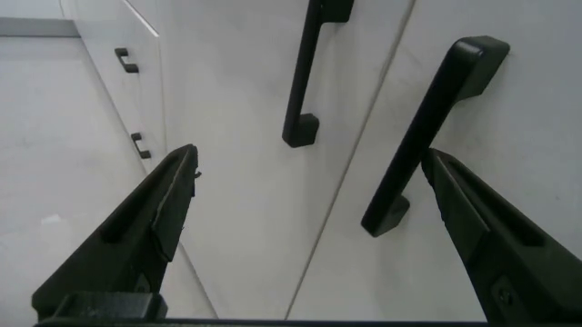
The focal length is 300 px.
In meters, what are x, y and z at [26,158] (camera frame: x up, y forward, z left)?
(0.007, 0.917, 0.815)

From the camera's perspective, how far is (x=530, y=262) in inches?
2.72

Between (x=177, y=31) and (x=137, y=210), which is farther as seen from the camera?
(x=177, y=31)

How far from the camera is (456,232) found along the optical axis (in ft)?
0.321

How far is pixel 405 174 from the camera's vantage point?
132 millimetres

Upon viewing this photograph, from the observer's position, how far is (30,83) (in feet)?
4.086

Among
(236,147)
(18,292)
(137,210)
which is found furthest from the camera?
(18,292)

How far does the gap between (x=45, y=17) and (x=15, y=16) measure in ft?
0.371

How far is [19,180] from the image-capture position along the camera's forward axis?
0.849 meters

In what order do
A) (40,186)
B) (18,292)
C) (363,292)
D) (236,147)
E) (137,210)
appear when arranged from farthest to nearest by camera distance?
(40,186) > (18,292) > (236,147) > (363,292) > (137,210)

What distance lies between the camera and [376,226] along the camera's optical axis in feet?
0.498

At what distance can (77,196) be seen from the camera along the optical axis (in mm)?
837

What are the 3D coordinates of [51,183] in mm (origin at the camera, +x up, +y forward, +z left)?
(-67, 856, 689)

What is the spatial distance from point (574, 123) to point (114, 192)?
39.00 inches

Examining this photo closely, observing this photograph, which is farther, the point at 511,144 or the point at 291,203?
the point at 291,203

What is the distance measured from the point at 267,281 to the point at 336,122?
0.216 meters

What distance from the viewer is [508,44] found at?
109mm

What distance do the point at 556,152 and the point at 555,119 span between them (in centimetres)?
1.2

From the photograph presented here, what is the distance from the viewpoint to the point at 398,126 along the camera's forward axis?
154mm

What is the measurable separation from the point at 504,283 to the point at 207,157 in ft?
1.155

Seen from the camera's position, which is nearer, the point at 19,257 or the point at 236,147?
the point at 236,147

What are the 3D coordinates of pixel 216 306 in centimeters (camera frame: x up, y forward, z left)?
(-27.4, 55.2, 13.4)
